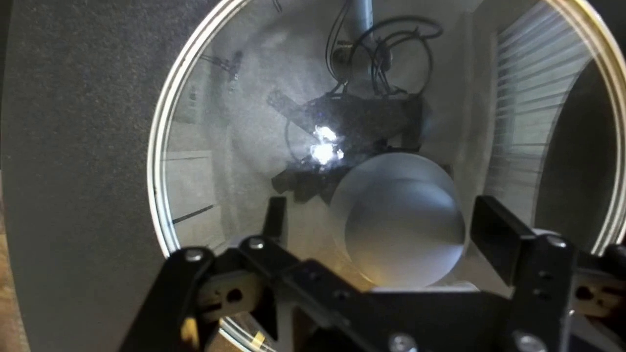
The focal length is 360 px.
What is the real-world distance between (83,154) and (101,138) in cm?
1.5

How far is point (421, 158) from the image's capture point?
0.173 meters

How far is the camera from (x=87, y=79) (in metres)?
0.196

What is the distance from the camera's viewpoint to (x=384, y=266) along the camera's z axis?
0.525 feet

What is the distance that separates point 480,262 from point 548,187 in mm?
57

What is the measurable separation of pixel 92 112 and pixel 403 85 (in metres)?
0.172

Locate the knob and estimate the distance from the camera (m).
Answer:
(406, 239), 0.156 m

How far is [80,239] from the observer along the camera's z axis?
223 mm

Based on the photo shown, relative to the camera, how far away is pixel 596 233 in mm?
204

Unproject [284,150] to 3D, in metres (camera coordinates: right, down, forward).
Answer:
(-0.018, -0.015, 0.203)

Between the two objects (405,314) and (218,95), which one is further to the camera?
(218,95)

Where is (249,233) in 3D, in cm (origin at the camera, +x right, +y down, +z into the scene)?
(-4.0, 3.4, 21.8)

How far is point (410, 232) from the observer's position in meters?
0.155

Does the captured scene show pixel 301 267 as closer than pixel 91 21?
Yes

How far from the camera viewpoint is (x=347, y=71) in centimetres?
19.0

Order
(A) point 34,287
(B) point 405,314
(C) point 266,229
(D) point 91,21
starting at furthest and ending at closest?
(A) point 34,287, (D) point 91,21, (C) point 266,229, (B) point 405,314

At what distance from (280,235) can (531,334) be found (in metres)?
0.080

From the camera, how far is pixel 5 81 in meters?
0.198
